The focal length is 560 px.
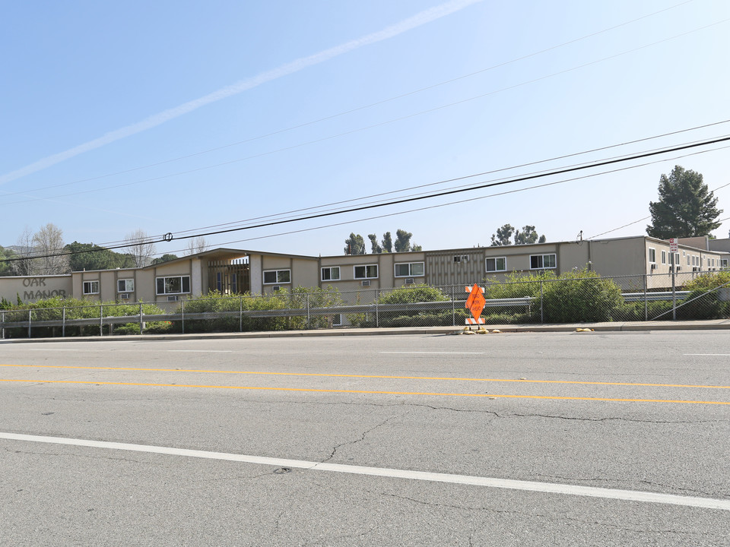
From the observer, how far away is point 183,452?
18.8 ft

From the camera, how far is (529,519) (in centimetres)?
380

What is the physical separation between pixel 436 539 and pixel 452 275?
36811 millimetres

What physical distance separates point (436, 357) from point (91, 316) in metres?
24.7

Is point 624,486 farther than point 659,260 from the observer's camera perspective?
No

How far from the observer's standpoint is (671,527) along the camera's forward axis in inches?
141

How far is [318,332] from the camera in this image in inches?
889

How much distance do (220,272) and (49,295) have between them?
17804 mm

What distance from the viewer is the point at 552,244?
3615 cm

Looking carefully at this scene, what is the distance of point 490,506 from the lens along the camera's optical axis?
159 inches

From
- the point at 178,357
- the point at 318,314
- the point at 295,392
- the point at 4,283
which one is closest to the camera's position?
the point at 295,392

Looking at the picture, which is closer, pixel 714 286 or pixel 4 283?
pixel 714 286

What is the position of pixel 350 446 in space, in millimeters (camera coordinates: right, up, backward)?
(-142, -1752, -5678)

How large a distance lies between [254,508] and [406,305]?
19.0 metres

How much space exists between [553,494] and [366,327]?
19.6m

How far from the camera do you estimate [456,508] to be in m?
4.03

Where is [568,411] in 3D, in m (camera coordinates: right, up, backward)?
(2.45, -1.66, -6.72)

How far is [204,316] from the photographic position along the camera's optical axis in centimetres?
2693

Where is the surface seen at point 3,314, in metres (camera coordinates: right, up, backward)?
(-20.98, -2.37, -32.91)

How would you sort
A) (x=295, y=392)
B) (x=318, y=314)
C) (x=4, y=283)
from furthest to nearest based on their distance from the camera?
(x=4, y=283) > (x=318, y=314) > (x=295, y=392)

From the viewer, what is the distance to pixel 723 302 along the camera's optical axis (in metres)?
18.6

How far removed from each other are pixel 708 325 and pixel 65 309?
30.3 m

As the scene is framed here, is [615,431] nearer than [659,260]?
Yes
